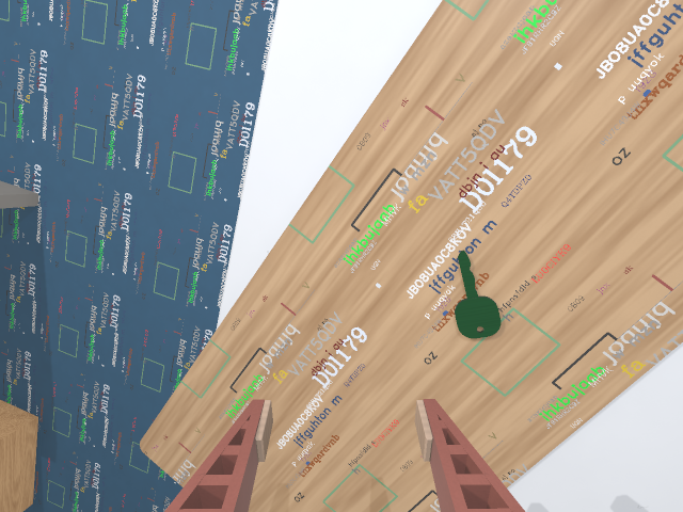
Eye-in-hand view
the point at (51,392) distance to camera: 147 cm
depth offset the point at (20,153) relative to the key near (475,306): 106 cm
the point at (416,286) to the key near (475,306) straight line: 4 cm
closest between the point at (106,65) and the point at (213,432): the point at (213,432)
the point at (12,220) camera distance: 135 cm
